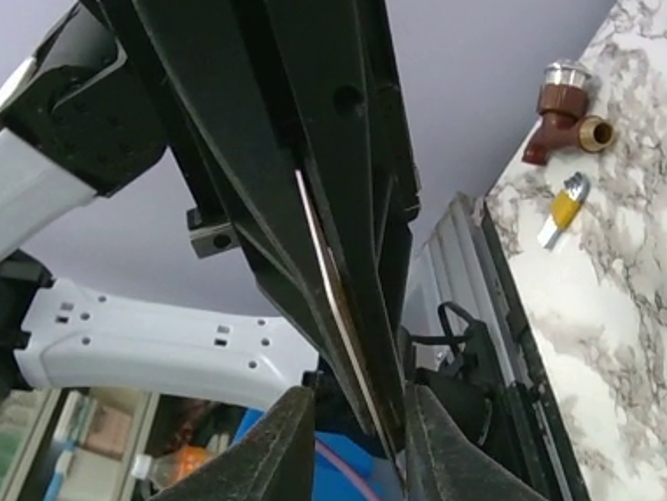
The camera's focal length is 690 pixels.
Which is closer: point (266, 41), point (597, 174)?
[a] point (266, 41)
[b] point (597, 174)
[a] point (266, 41)
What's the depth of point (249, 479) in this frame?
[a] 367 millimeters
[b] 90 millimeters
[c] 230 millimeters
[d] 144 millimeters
[b] 90 millimeters
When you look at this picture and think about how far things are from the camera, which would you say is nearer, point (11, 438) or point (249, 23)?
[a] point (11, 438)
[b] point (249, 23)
[b] point (249, 23)
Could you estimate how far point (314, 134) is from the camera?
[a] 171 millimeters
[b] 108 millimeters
[a] 171 millimeters
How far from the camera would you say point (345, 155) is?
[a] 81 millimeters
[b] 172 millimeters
[b] 172 millimeters
